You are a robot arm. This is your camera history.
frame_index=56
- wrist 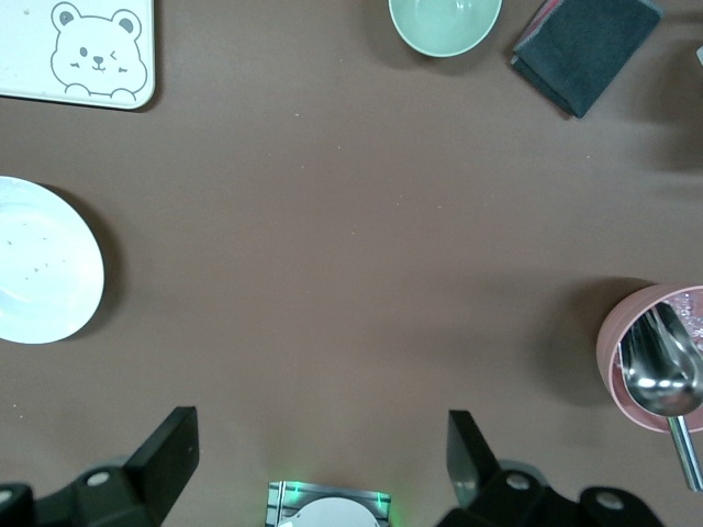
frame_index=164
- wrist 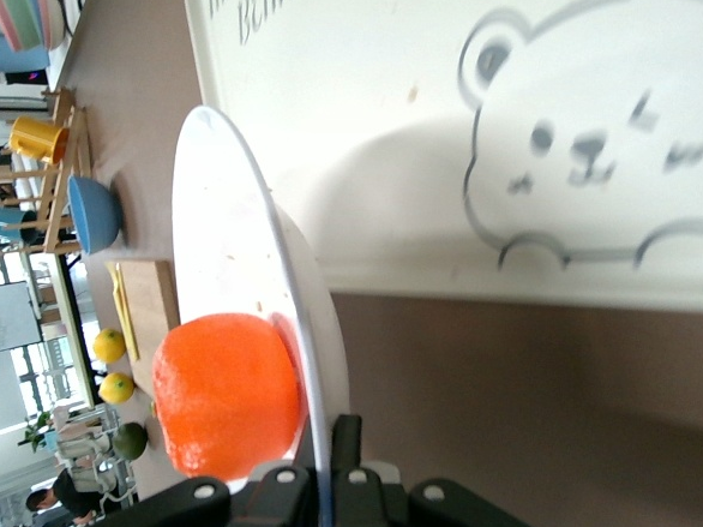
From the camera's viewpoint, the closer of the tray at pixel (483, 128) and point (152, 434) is the tray at pixel (483, 128).
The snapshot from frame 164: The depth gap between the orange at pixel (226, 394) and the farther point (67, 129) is 0.662 m.
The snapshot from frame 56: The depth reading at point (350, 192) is 0.552 m.
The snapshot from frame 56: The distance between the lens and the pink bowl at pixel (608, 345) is 0.532 m.
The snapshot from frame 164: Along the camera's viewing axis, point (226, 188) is 0.250 m out.
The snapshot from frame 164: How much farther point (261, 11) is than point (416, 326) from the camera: 0.063 m.
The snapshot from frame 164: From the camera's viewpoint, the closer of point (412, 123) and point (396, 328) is point (412, 123).
